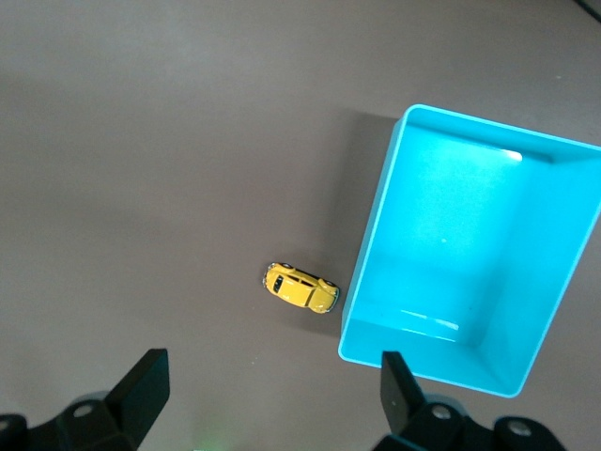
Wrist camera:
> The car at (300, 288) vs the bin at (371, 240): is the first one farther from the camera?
yes
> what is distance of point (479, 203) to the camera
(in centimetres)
50.7 cm
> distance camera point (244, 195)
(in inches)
20.7 in
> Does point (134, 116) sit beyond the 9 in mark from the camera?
yes
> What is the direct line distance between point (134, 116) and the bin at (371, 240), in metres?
0.368 m
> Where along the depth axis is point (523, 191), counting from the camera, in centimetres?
49.9 cm
